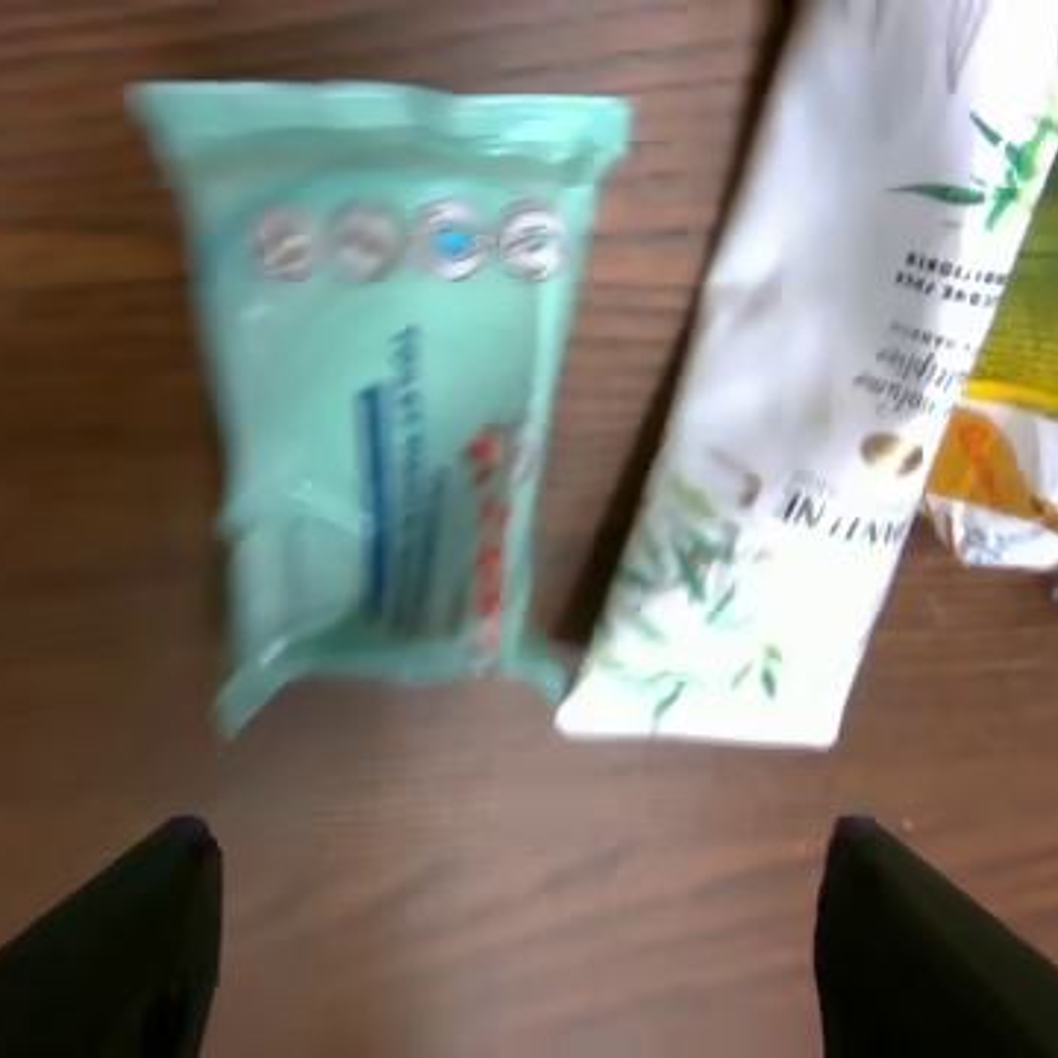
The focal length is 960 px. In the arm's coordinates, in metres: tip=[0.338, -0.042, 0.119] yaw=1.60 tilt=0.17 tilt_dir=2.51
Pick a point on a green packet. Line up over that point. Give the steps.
Green packet: pixel (386, 201)
Where the gripper would land: (446, 543)
Error right in the image ≈ -0.010 m
Error up in the image ≈ 0.064 m
Image right, in the arm's axes = (cos(yaw), sin(yaw)) = (cos(1.60), sin(1.60)) = (-0.029, 1.000)
Image up, in the arm's axes = (-sin(yaw), cos(yaw)) = (-1.000, -0.029)
Move = error right · image right + error up · image up = -0.010 · (-0.029, 1.000) + 0.064 · (-1.000, -0.029) = (-0.064, -0.012) m
Goal = tip + move = (0.338, -0.042) + (-0.064, -0.012) = (0.274, -0.054) m
Length of the move = √((-0.064)² + (-0.012)²) = 0.065 m
Lined up already (within 0.02 m)? 0.065 ≥ 0.02, so no
